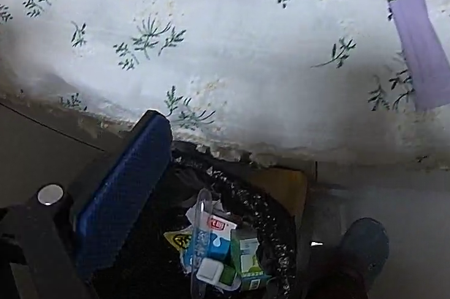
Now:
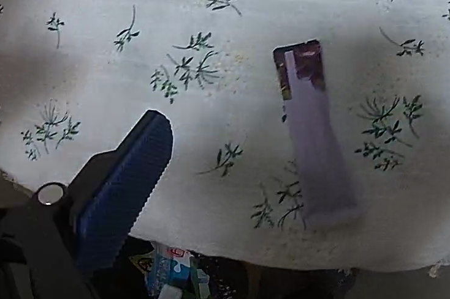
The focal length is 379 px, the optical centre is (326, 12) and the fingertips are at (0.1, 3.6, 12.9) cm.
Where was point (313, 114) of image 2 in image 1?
[416, 13]
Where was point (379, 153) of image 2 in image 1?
out of view
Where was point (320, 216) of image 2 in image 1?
[430, 98]
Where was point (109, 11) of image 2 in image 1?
out of view
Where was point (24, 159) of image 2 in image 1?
[117, 70]
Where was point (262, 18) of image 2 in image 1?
out of view
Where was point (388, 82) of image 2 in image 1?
out of view
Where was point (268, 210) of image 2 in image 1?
[382, 95]
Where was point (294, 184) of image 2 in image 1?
[403, 72]
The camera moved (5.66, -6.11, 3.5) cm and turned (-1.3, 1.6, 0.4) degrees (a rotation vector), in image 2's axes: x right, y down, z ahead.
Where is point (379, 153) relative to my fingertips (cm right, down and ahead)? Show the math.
In image 1: out of view, so can't triangulate
Depth by eye ≈ 19.4 cm
Right of the camera ≈ 2.9 cm
Down from the camera ≈ 7.7 cm
Offset = (right, down, depth) - fingertips = (2.9, 7.7, 19.4) - (0.1, 3.6, 12.9) = (2.8, 4.1, 6.5) cm
Between the fingers? no
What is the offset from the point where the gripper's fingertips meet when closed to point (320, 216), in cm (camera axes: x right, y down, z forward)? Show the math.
In image 1: (430, 98)
Lens distortion: too large to triangulate
Depth by eye ≈ 17.5 cm
Right of the camera ≈ -0.3 cm
Down from the camera ≈ 10.5 cm
Offset = (right, down, depth) - fingertips = (-0.3, 10.5, 17.5) - (0.1, 3.6, 12.9) = (-0.4, 6.9, 4.6) cm
Between the fingers? no
